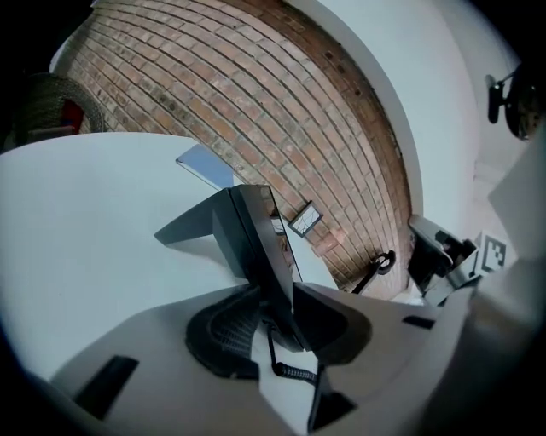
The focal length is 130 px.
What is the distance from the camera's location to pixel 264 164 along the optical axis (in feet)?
1.495

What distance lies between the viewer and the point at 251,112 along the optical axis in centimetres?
36.4

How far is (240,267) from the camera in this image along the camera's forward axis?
0.085 metres

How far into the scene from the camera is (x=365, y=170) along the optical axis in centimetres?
50.4

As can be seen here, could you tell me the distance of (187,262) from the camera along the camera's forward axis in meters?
0.110

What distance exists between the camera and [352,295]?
0.063 m

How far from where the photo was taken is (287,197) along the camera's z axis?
526 millimetres

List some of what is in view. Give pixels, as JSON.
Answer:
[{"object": "cord", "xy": [294, 372]}]

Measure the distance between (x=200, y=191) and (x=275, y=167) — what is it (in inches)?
12.72

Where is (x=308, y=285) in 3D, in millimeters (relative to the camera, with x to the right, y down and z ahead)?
(26, 51, 88)

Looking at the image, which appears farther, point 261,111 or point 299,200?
point 299,200

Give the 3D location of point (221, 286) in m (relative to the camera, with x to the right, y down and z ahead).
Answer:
(-0.056, 0.074, 0.123)

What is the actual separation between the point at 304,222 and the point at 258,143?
0.375 meters

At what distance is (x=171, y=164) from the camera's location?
0.185 m

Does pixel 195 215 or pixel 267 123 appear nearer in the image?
pixel 195 215

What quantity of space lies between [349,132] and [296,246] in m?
0.508

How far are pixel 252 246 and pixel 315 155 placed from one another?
1.622 feet
